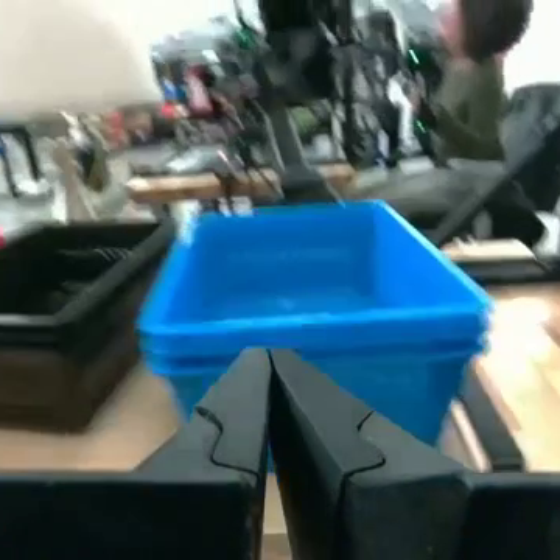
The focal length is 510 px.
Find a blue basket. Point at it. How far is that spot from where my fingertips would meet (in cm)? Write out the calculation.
Where the fingertips would meet: at (277, 372), depth: about 11.0 cm
Blue basket: at (322, 277), depth: about 30.8 cm
Ahead = object depth - fingertip depth = 30.8 - 11.0 = 19.8 cm
Right of the fingertips: about 4.6 cm
Down from the fingertips: about -2.3 cm
Total distance = sqrt(ahead^2 + right^2 + down^2) = sqrt(19.8^2 + 4.6^2 + (-2.3)^2) = 20.5 cm
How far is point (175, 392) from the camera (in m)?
0.176
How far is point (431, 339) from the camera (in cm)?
15.8
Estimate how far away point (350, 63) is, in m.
0.455
